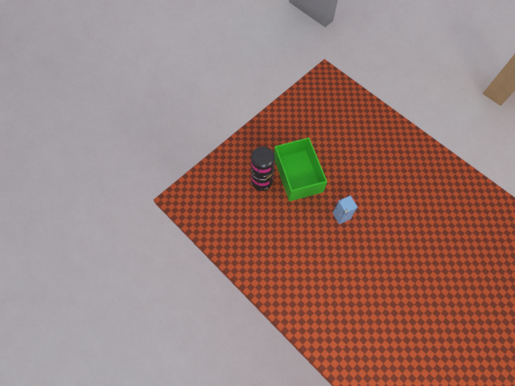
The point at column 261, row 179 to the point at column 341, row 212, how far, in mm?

200

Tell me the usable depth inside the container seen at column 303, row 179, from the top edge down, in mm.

57

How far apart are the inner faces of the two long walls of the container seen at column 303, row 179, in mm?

84

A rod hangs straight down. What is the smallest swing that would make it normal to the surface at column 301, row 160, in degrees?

0

